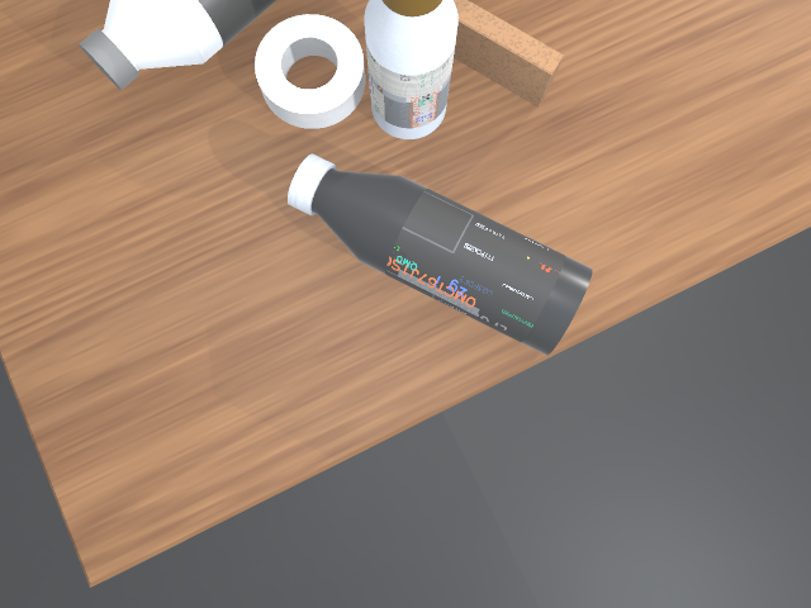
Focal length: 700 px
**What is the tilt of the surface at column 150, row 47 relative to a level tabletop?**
65°.

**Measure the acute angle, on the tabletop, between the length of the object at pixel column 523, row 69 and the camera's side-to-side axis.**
33°.

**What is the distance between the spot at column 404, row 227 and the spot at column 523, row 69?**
0.119 metres.

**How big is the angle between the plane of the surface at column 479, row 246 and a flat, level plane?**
7°.

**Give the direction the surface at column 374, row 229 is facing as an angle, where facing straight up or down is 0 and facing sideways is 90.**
30°.

